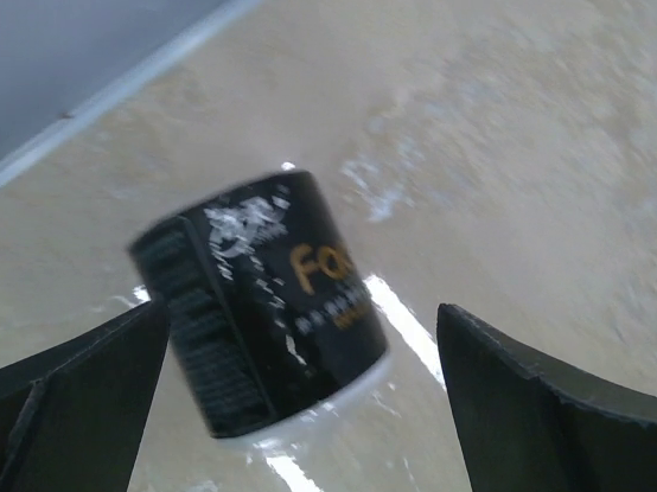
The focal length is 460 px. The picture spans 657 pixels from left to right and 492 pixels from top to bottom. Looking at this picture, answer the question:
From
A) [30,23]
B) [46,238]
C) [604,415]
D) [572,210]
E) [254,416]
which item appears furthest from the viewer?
[572,210]

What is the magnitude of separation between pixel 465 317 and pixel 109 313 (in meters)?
0.223

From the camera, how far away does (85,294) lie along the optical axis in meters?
0.274

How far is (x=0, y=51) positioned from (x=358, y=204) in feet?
0.695

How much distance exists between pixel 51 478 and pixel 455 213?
0.859 feet

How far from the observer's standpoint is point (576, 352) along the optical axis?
303 mm

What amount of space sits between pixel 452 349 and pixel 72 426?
97 mm

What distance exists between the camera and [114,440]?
0.110 m

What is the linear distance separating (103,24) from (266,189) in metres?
0.162

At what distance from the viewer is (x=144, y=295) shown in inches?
10.91

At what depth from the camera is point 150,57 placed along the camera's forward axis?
0.296 m

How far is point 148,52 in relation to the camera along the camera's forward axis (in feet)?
0.973

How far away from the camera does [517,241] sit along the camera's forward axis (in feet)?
0.995

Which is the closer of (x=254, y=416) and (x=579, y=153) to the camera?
(x=254, y=416)

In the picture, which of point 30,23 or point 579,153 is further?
point 579,153

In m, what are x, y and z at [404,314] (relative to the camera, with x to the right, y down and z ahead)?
(0.048, 0.043, 0.293)

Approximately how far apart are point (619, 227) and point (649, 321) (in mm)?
67

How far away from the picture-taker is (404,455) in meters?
0.287

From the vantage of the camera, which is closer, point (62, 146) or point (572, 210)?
point (62, 146)

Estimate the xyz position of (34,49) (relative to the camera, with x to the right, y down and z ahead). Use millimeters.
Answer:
(-160, -107, 247)

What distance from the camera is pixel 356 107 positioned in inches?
11.72

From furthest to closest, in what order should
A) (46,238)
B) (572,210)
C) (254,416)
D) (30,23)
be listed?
(572,210)
(46,238)
(30,23)
(254,416)

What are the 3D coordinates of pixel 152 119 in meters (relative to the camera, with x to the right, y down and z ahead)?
(-0.109, -0.079, 0.284)
